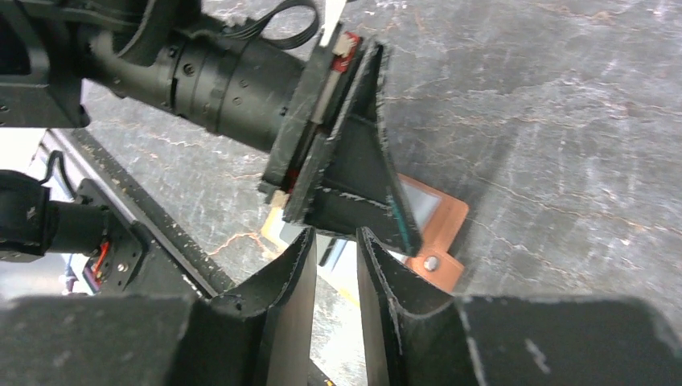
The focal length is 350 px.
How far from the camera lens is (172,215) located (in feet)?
1.323

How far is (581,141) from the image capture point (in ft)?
0.720

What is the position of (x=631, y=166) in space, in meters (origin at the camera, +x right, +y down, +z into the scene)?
(0.174, -0.016, 0.205)

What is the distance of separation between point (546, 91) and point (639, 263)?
0.120 metres

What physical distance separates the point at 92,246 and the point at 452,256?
1.409 feet

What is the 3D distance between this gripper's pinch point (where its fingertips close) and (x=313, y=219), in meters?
0.042

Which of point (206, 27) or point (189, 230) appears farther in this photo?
point (189, 230)

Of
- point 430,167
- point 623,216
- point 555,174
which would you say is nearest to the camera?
point 623,216

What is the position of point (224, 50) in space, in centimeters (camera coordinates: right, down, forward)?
(-5.6, -7.0, 16.8)

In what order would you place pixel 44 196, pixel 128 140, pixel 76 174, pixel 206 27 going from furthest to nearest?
pixel 76 174, pixel 128 140, pixel 44 196, pixel 206 27

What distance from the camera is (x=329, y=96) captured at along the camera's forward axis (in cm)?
16.7

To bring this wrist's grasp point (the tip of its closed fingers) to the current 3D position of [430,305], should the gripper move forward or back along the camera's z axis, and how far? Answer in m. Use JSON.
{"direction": "back", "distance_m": 0.080}

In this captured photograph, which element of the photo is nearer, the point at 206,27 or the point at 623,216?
the point at 206,27

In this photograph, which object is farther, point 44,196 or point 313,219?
point 44,196

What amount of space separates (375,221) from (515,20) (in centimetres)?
18.9

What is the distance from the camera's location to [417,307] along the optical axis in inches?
2.72

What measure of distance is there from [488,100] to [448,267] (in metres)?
0.124

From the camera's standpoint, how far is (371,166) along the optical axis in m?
0.189

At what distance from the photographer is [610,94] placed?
0.711 ft

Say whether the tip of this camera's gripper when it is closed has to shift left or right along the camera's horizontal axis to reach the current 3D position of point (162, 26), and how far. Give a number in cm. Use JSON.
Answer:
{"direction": "left", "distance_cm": 7.4}

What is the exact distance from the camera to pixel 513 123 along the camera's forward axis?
0.241 m

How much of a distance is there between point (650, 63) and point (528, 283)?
0.501 feet

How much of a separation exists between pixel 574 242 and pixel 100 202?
1.758 feet

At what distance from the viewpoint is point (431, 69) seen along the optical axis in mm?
280

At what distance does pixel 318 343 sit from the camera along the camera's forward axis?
28.1cm

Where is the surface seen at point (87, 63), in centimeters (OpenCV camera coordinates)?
(-12.2, -6.3, 16.6)

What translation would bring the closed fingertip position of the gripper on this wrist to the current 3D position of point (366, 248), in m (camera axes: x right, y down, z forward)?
(0.010, 0.001, -0.036)
